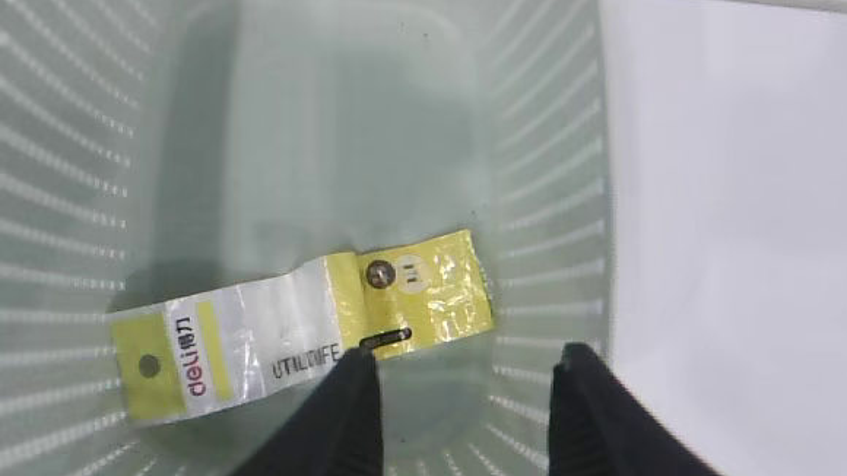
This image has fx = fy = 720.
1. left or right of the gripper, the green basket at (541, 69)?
right
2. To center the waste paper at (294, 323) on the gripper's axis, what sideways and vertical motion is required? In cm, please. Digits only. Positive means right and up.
[-5, -6]
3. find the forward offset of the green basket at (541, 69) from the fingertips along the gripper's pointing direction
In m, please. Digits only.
0.13
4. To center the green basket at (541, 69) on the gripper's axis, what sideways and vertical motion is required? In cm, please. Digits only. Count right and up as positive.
[3, 2]
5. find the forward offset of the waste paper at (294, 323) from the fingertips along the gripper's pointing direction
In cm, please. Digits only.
11
